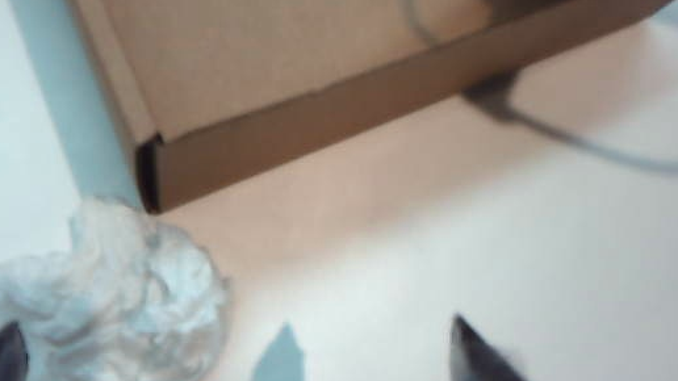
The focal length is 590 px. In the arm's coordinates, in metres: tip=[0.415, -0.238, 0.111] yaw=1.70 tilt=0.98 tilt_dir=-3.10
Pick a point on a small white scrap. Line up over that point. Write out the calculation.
Small white scrap: pixel (126, 308)
Spot straight below the gripper: (220, 361)
Offset right in the picture ≈ -0.023 m
Offset up in the picture ≈ 0.010 m
Picture right, in the arm's axes = (cos(yaw), sin(yaw)) = (cos(1.70), sin(1.70)) = (-0.129, 0.992)
Picture up, in the arm's axes = (-sin(yaw), cos(yaw)) = (-0.992, -0.129)
Move = offset right · picture right + offset up · picture up = -0.023 · (-0.129, 0.992) + 0.010 · (-0.992, -0.129) = (-0.007, -0.024) m
Target = tip + move = (0.415, -0.238) + (-0.007, -0.024) = (0.408, -0.262) m
Distance to move = √((-0.007)² + (-0.024)²) = 0.025 m
Already lined up (within 0.02 m)? 0.025 ≥ 0.02, so no
